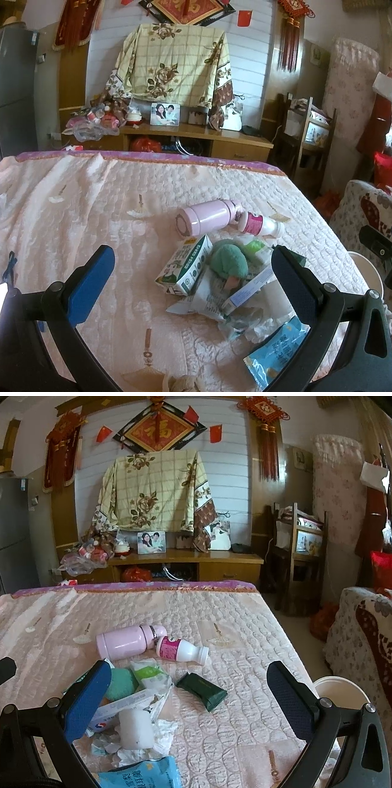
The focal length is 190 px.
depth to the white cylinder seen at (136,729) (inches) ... 7.1
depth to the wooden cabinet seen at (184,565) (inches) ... 63.6
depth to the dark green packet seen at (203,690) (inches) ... 11.6
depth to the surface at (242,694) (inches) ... 12.1
